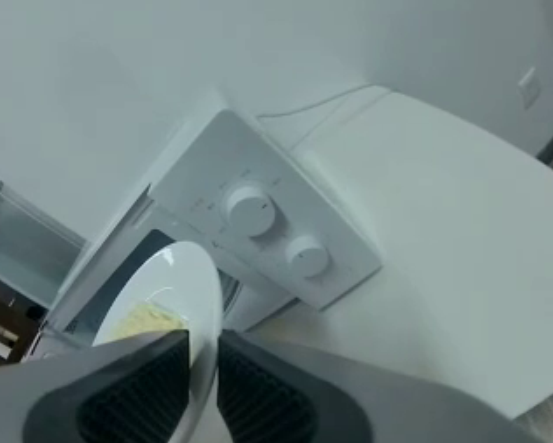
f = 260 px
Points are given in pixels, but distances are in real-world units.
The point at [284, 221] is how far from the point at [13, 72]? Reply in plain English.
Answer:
Somewhere around 74.6 centimetres.
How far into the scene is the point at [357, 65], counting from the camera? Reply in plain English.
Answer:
Roughly 56.7 centimetres from the viewpoint.
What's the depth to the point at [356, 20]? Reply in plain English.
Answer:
Around 50.6 centimetres.
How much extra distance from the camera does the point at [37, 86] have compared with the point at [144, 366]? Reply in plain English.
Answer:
by 35.6 centimetres
